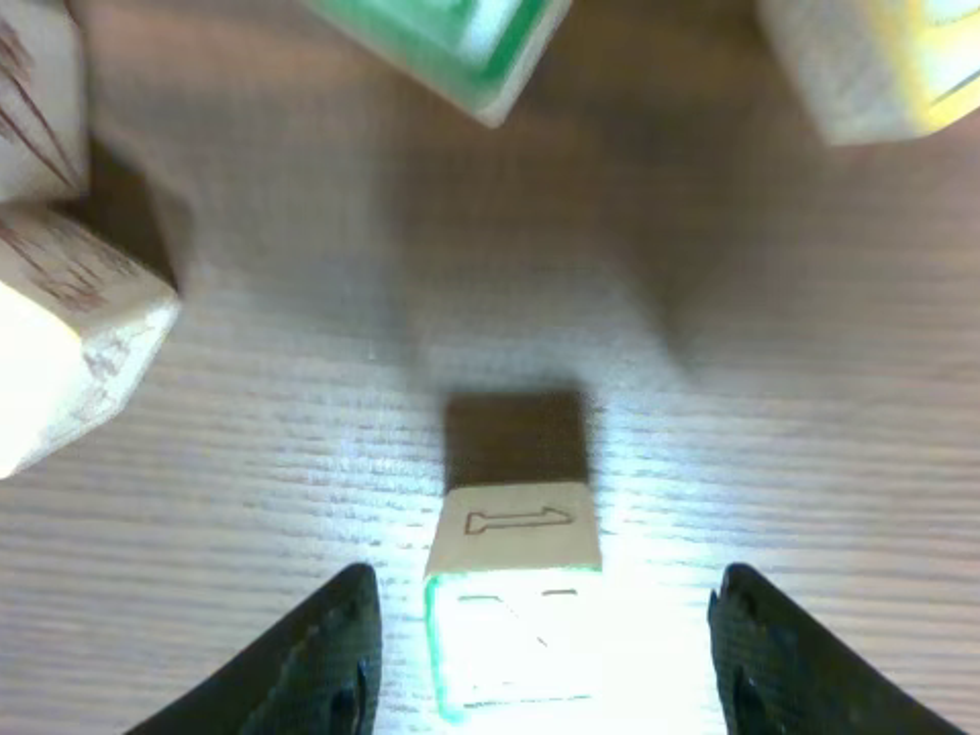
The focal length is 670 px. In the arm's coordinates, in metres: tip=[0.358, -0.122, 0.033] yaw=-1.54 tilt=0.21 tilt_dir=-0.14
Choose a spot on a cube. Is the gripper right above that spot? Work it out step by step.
Cube: pixel (511, 580)
Spot straight below the gripper: (533, 554)
Offset right in the picture ~ -0.003 m
Offset up in the picture ~ -0.004 m
Picture right, in the arm's axes = (cos(yaw), sin(yaw)) = (cos(-1.54), sin(-1.54)) = (0.031, -1.000)
Picture up, in the arm's axes = (-sin(yaw), cos(yaw)) = (1.000, 0.031)
Move = offset right * picture right + offset up * picture up = -0.003 * (0.031, -1.000) + (-0.004) * (1.000, 0.031) = (-0.004, 0.003) m
Goal = tip + move = (0.358, -0.122) + (-0.004, 0.003) = (0.354, -0.119) m
Distance to move = sqrt((-0.004)**2 + 0.003**2) = 0.005 m
Lined up (within 0.02 m)? 0.005 < 0.02, so yes
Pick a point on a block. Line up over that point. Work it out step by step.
Block: pixel (27, 315)
Spot straight below the gripper: (533, 554)
Offset right in the picture ~ -0.072 m
Offset up in the picture ~ 0.039 m
Picture right, in the arm's axes = (cos(yaw), sin(yaw)) = (cos(-1.54), sin(-1.54)) = (0.031, -1.000)
Picture up, in the arm's axes = (-sin(yaw), cos(yaw)) = (1.000, 0.031)
Move = offset right * picture right + offset up * picture up = -0.072 * (0.031, -1.000) + 0.039 * (1.000, 0.031) = (0.037, 0.073) m
Goal = tip + move = (0.358, -0.122) + (0.037, 0.073) = (0.395, -0.049) m
Distance to move = sqrt(0.037**2 + 0.073**2) = 0.082 m
Lined up to begin with (within 0.02 m)? 0.082 >= 0.02, so no
